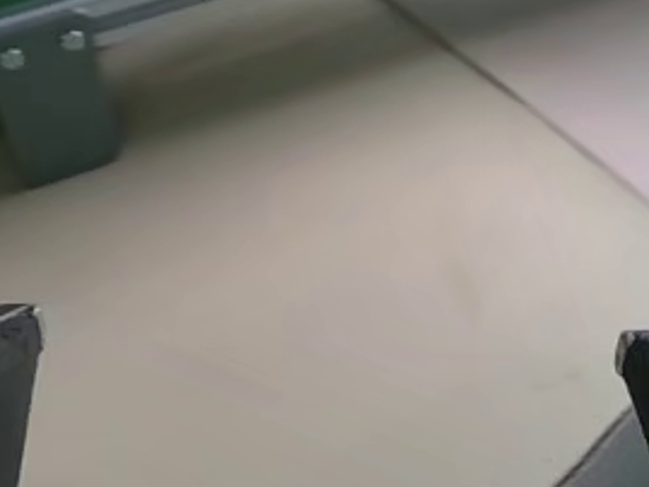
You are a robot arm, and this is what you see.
lens-to-spot at pixel (435,124) distance:
39.7 cm.
the spot at pixel (384,355)/the spot at pixel (503,230) farther from lens:
The spot at pixel (503,230).
the spot at pixel (379,145) vs the spot at pixel (220,384) depth delta:
9.7 cm.
depth gap the spot at pixel (288,162) vs the spot at pixel (546,362):
8.5 cm.
the spot at pixel (435,124) ↔ the spot at pixel (379,145) distance:
2.7 cm.
